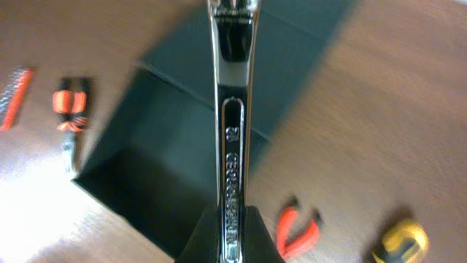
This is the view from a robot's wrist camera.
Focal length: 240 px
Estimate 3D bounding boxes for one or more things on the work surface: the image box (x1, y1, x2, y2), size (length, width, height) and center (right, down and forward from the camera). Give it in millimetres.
- orange and black pliers: [53, 77, 90, 172]; [163, 57, 17]; [-277, -14, 402] mm

